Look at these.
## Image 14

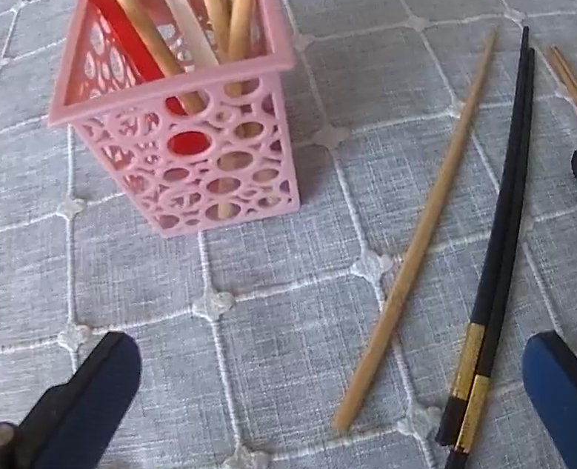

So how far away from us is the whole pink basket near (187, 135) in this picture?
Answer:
It's roughly 14.8 centimeters from the lens.
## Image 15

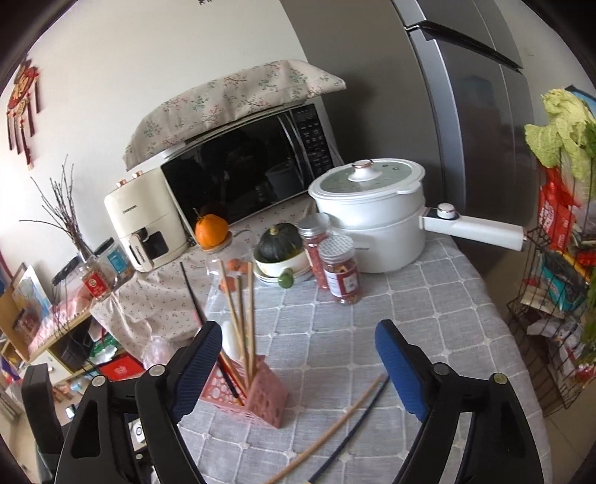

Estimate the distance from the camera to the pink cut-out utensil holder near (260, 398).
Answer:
Somewhere near 23.8 centimeters.
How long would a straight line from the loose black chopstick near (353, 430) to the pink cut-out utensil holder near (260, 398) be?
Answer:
My estimate is 12.4 centimeters.
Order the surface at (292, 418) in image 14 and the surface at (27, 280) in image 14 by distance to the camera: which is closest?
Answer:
The surface at (292, 418) in image 14 is nearer the lens.
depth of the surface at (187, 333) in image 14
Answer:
Looks like 19.1 centimeters.
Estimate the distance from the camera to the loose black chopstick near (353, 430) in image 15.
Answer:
It's about 22.7 centimeters away.
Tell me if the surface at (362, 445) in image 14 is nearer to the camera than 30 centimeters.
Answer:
Yep.
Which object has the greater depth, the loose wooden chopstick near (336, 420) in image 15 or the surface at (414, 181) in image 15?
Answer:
That's the surface at (414, 181) in image 15.
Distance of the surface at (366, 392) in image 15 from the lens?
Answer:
26.6 centimeters from the camera.
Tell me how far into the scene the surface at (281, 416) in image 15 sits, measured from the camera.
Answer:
The camera is 27.0 centimeters from the surface at (281, 416) in image 15.
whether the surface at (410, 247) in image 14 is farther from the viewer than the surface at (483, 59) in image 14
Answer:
Nope.
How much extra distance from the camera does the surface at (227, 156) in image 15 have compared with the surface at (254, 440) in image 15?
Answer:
Just about 26.9 centimeters.
